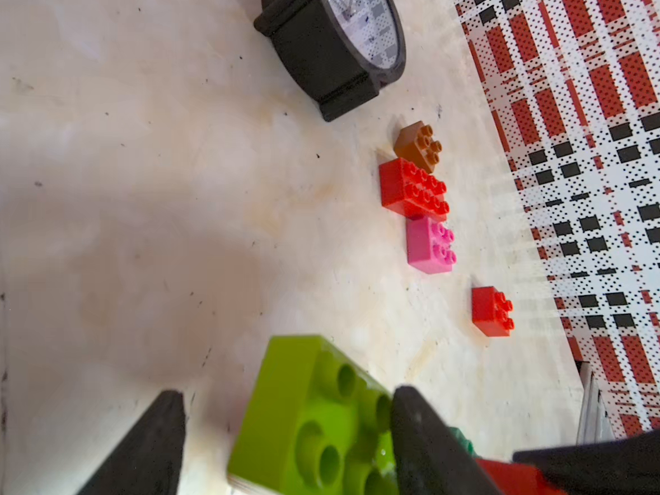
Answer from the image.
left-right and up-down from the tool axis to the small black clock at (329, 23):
2.6 cm right, 7.2 cm up
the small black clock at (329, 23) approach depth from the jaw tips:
16.7 cm
